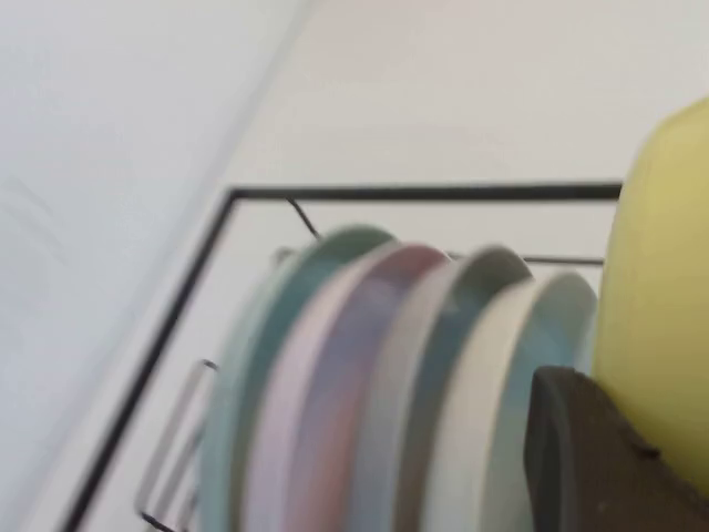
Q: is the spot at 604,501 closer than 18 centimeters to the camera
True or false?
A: true
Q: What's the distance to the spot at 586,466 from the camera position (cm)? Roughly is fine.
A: I'd say 8 centimeters.
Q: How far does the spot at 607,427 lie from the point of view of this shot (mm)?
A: Roughly 91 millimeters from the viewpoint.
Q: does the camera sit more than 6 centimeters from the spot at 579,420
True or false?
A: true
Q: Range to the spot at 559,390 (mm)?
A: About 102 millimeters from the camera.
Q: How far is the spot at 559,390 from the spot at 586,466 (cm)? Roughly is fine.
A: It's about 2 centimeters.
